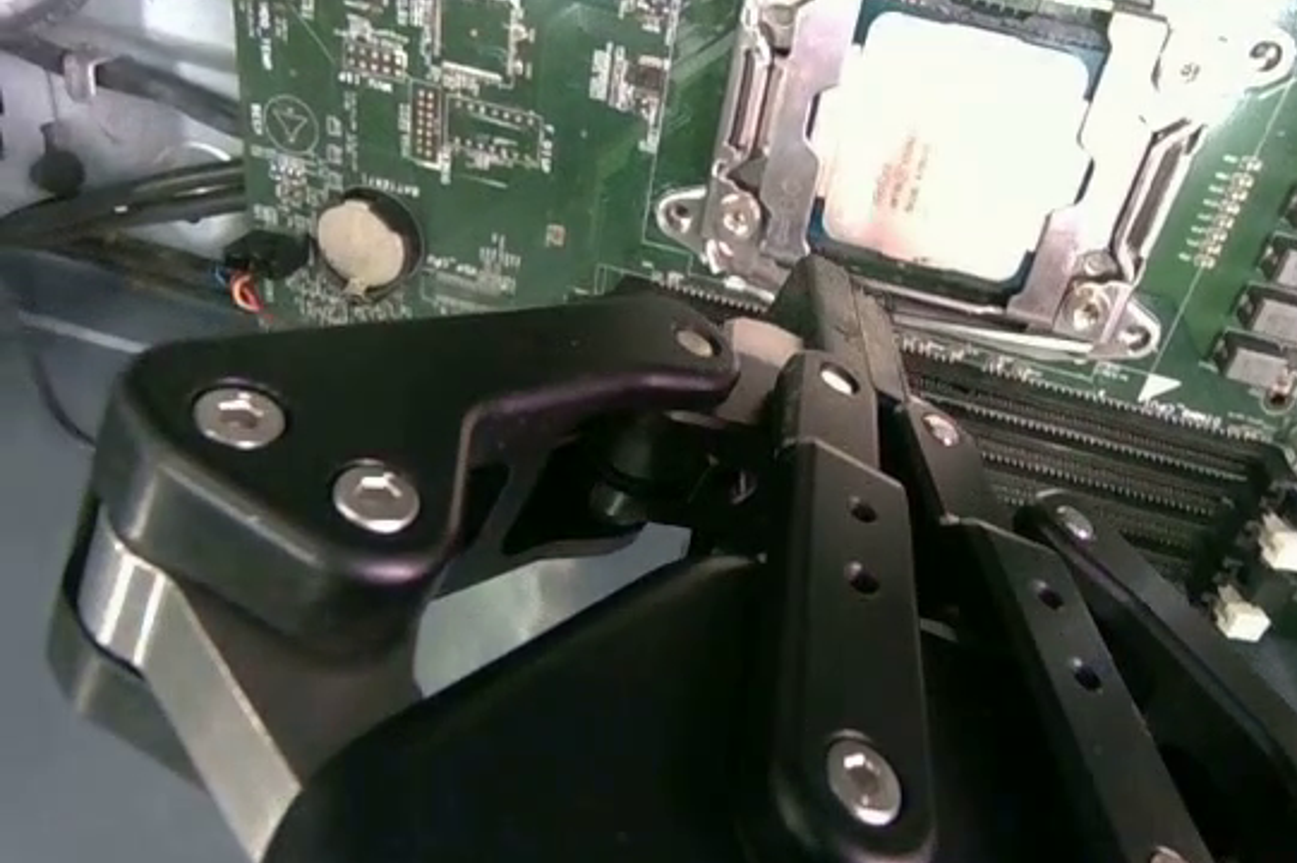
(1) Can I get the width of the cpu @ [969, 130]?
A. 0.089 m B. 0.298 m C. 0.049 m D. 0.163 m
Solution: C
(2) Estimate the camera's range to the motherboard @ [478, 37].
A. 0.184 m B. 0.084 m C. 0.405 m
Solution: A
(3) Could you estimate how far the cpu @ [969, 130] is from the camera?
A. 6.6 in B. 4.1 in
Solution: A
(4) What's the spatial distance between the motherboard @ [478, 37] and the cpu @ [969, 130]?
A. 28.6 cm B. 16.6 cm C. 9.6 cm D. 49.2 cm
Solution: C
